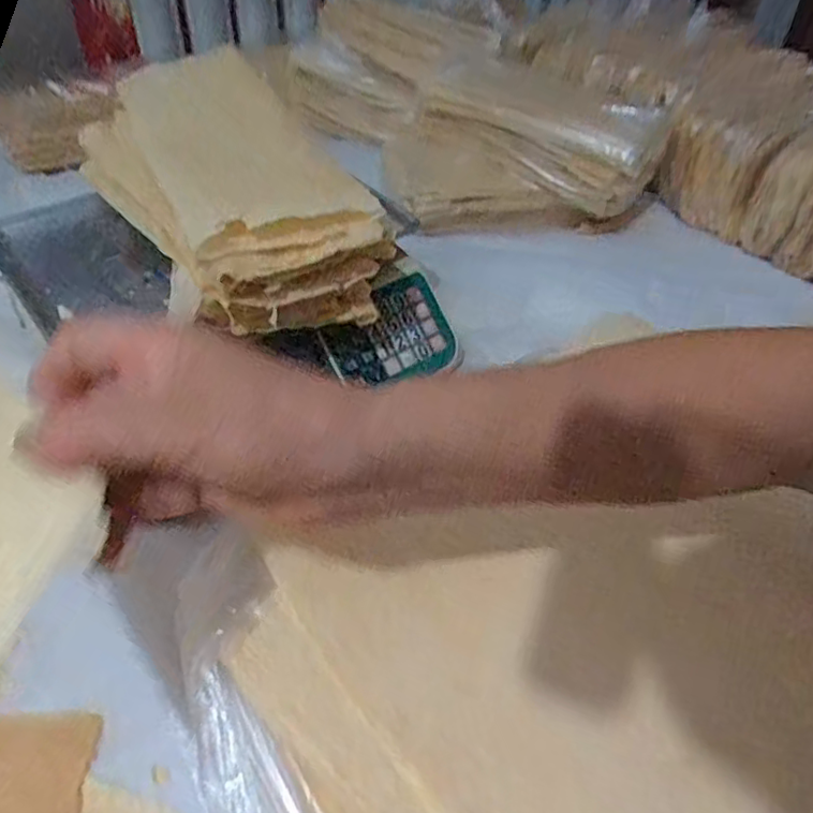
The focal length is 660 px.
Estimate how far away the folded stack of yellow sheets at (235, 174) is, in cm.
56.3
